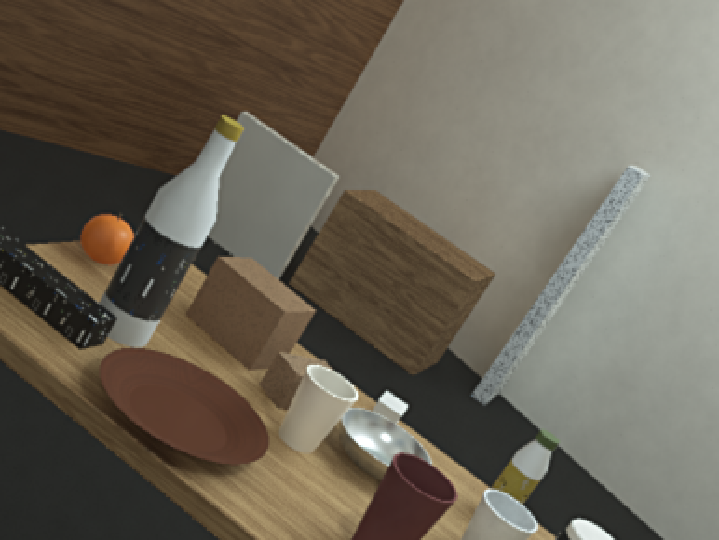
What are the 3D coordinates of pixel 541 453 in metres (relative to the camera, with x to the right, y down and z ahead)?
(0.243, 0.246, 1.359)

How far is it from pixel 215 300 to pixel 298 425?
25.9 centimetres

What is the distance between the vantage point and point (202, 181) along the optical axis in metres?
1.218

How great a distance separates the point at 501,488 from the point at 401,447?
14.7 centimetres

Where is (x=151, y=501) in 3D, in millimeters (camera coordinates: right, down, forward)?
(-436, 487, 2138)

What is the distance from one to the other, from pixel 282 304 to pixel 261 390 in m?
0.119

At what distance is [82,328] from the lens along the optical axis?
118.8 centimetres

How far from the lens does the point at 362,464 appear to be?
128.1 centimetres

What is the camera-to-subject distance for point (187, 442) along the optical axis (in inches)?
44.44

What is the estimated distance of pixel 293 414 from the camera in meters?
1.254

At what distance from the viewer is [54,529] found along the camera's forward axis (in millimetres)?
1893

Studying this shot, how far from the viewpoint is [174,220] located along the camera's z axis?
47.81 inches

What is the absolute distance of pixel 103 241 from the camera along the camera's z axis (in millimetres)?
1407
